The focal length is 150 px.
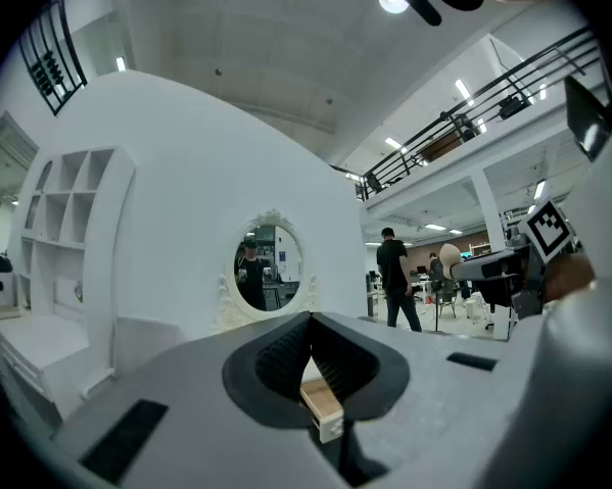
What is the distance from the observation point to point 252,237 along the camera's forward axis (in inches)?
38.40

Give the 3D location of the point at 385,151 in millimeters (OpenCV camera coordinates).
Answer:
(3076, -3570, 4989)

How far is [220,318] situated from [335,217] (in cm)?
111.5

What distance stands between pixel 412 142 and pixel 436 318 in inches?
150.63

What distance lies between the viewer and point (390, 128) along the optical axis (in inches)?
153.99

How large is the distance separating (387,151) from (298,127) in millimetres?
3499

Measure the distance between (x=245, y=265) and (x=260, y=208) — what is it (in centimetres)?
39.5

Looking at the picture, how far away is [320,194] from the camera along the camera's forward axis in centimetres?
125.7

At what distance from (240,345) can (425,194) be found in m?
3.362

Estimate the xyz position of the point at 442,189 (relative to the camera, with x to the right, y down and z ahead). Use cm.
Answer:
(244.2, -96.5, 211.7)

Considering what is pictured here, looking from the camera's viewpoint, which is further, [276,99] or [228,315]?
[276,99]

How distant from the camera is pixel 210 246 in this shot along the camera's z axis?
2.819ft

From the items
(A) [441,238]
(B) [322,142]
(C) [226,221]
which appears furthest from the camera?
(A) [441,238]

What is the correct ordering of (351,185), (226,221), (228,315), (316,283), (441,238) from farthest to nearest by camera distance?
(441,238) > (351,185) > (316,283) > (226,221) > (228,315)

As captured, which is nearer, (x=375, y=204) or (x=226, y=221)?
(x=226, y=221)

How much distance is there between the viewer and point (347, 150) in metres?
4.491

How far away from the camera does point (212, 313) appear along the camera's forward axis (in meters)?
0.796

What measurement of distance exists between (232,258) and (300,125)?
5.078 meters

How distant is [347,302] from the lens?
1.190 meters

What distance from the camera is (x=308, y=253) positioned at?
3.615 ft

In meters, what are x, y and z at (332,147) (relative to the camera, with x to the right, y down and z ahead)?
(0.941, -3.433, 4.851)

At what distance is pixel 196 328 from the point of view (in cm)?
74.6

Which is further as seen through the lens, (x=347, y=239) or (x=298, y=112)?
(x=298, y=112)
